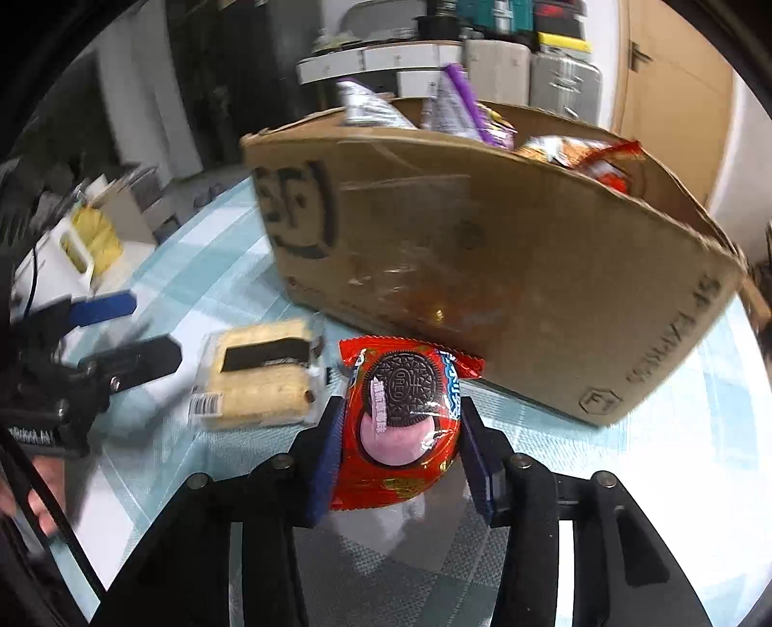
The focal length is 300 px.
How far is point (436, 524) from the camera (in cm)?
9.8
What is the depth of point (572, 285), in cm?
6.7
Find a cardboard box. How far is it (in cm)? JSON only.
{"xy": [583, 293], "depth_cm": 6.6}
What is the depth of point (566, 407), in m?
0.104
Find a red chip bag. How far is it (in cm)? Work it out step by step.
Pixel: (403, 399)
Endpoints: (344, 422), (459, 428)
Apparent size = sqrt((459 - 344)^2 + (428 - 422)^2) = 115 px
Real size: about 4.1 cm
Depth = focal length * real size / apparent size = 300 * 4.1 / 115 = 10.7 cm
